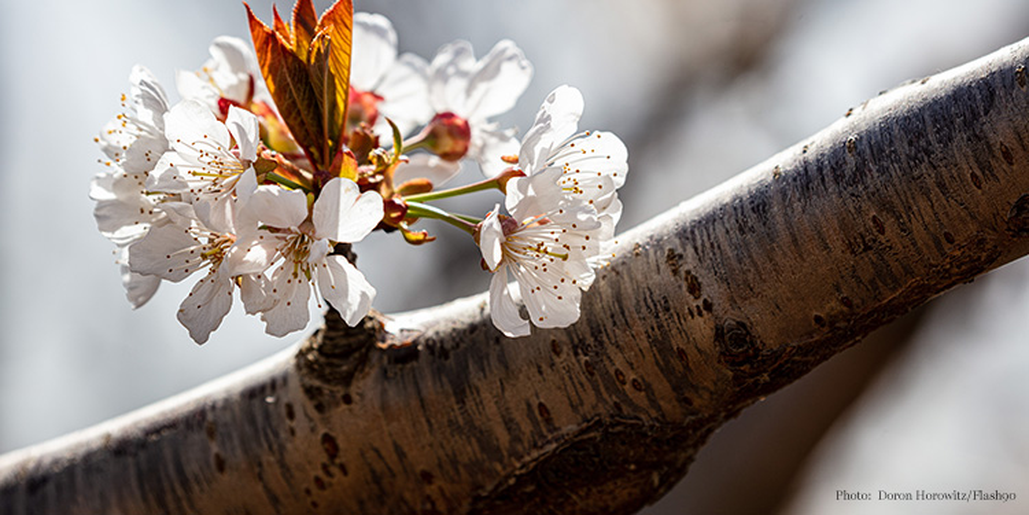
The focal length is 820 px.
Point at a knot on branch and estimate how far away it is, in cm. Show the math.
Location: (336, 352)
Edge pixels: (305, 381), (377, 315)
Span in pixels = sqrt((377 - 305)**2 + (381 - 315)**2) = 98 px
Physical span ~ 2.0 cm
Distance from the camera = focal length * physical span / span in pixels = 820 * 2.0 / 98 = 16.7 cm
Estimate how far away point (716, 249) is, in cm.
14.4
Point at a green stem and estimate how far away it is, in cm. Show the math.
Location: (454, 191)
Edge pixels: (404, 199), (498, 183)
Span in pixels = sqrt((498 - 404)**2 + (199 - 183)**2) = 95 px
Physical span ~ 1.7 cm
Distance from the camera = focal length * physical span / span in pixels = 820 * 1.7 / 95 = 14.7 cm
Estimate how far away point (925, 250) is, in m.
0.130
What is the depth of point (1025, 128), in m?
0.122
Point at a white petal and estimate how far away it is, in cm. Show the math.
Location: (550, 127)
Edge pixels: (523, 169), (575, 89)
Span in pixels = sqrt((575 - 523)**2 + (169 - 89)**2) = 95 px
Physical span ~ 1.5 cm
Distance from the camera = focal length * physical span / span in pixels = 820 * 1.5 / 95 = 12.9 cm
